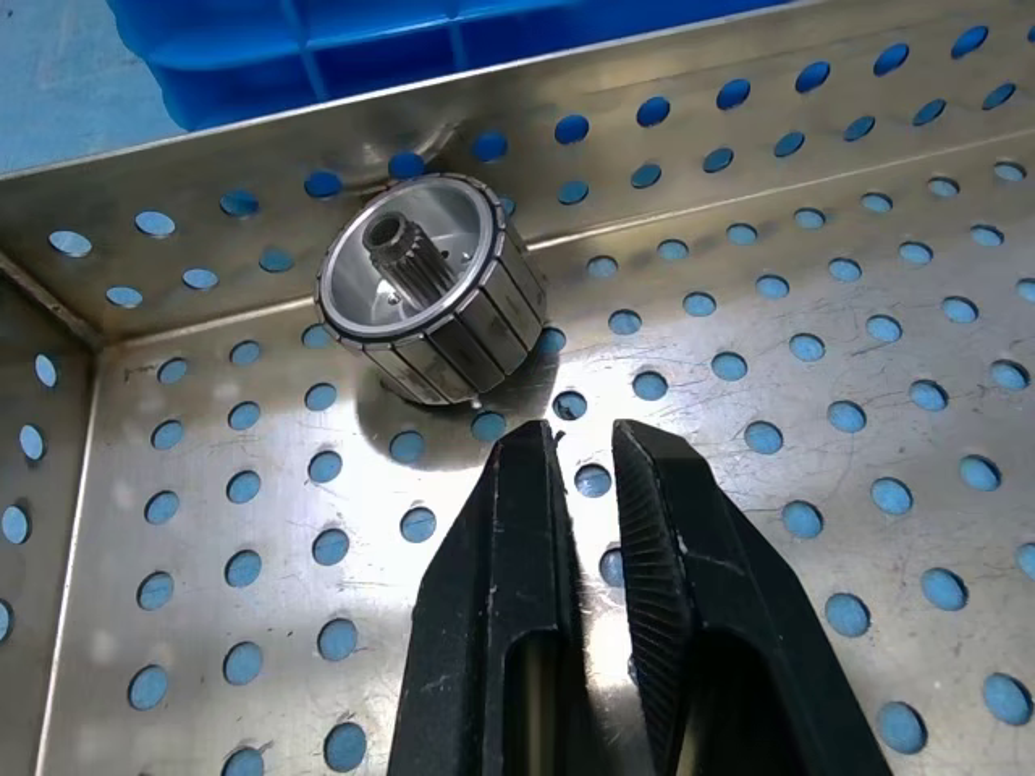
1. What width must the gripper clear to close on the metal roller near (429, 290)?
a. 7.9 cm b. 3.6 cm c. 17.3 cm d. 37.9 cm
b
2. distance camera the metal roller near (429, 290)
a. 9.8 cm b. 15.5 cm
a
